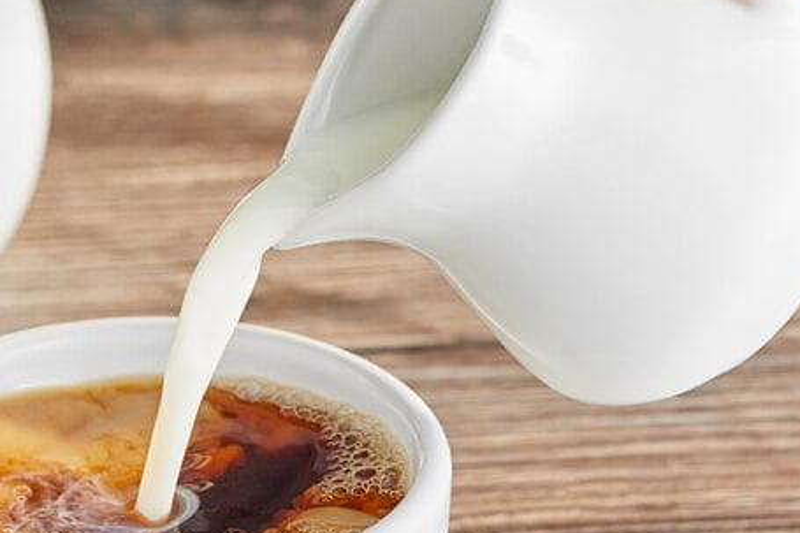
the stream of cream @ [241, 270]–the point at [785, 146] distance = 8.4 cm
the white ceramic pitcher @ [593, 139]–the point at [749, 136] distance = 2.3 cm
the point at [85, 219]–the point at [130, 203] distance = 1.4 cm
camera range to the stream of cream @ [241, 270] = 46.9 cm
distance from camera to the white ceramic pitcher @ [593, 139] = 44.1 cm
